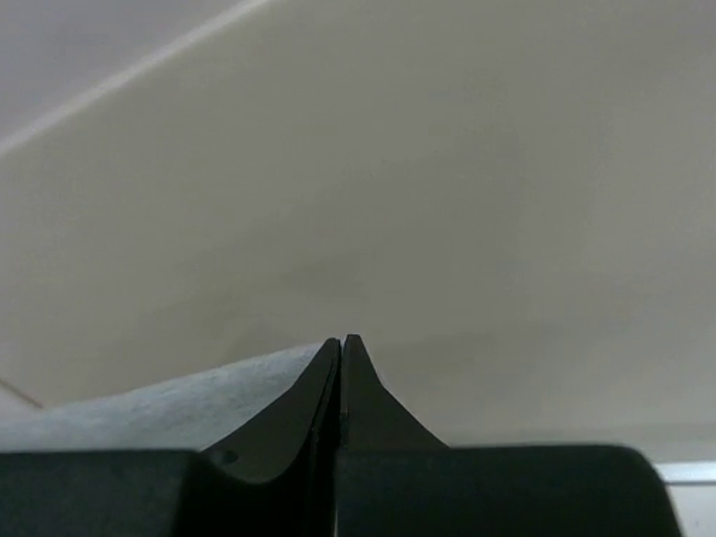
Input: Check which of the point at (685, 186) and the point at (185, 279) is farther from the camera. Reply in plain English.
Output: Looks like the point at (185, 279).
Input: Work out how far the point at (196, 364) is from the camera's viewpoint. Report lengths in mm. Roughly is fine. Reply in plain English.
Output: I'd say 568 millimetres.
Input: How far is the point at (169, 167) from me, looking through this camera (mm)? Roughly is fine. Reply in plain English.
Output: Maybe 377 millimetres.
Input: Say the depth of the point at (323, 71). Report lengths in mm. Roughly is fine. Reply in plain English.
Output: Maybe 303 millimetres.
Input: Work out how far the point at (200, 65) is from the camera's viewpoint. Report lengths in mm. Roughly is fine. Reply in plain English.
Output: It's 319 millimetres away.
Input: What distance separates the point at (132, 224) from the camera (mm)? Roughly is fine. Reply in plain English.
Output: Roughly 423 millimetres from the viewpoint.
